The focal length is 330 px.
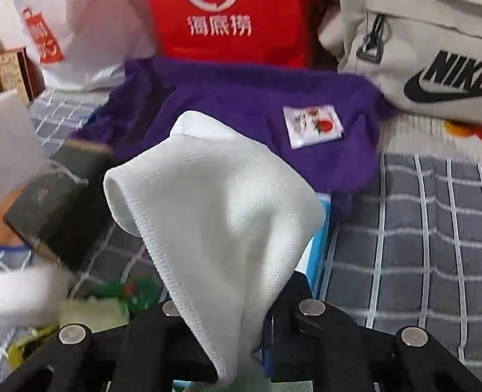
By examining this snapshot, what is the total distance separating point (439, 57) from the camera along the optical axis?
0.302 meters

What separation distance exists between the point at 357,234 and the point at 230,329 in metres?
0.226

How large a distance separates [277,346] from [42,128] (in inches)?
20.64

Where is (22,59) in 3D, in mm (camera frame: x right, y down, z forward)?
(-616, -363, 725)

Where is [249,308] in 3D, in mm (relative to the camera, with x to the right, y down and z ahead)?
(2, 32, 90)

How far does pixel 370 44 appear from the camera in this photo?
346 mm

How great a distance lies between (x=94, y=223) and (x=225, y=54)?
286mm

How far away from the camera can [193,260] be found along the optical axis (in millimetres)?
80

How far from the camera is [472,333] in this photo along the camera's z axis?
19.8 cm

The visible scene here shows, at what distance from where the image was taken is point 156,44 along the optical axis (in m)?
0.491

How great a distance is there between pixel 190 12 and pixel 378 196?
0.336 meters

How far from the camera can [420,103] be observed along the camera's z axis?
0.352 m

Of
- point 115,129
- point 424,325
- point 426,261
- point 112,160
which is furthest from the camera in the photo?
point 115,129

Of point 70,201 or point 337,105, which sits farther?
point 337,105

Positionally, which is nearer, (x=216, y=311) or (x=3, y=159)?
(x=216, y=311)

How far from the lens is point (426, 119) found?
368mm

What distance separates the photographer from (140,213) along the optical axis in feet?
0.241
